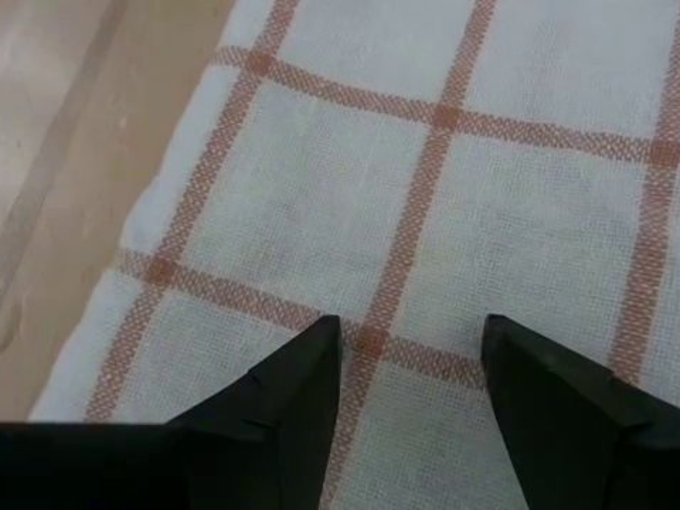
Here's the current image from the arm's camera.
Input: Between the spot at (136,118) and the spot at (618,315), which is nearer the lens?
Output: The spot at (618,315)
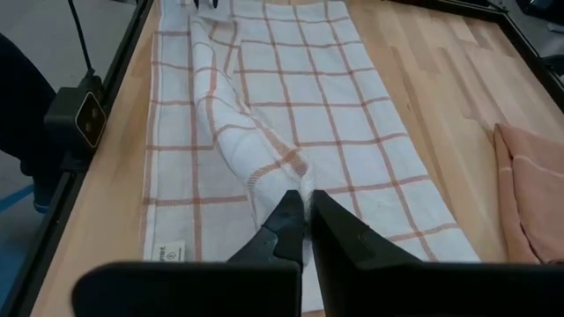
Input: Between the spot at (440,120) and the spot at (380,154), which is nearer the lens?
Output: The spot at (380,154)
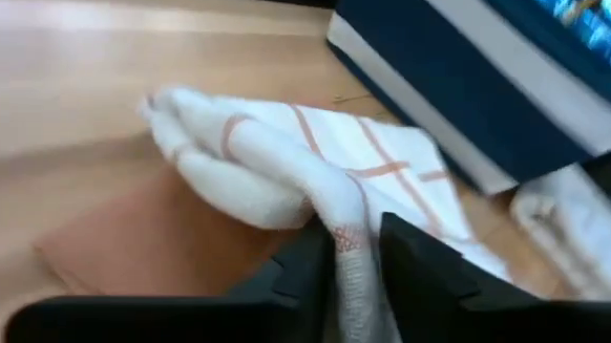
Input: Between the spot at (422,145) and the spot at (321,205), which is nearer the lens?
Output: The spot at (321,205)
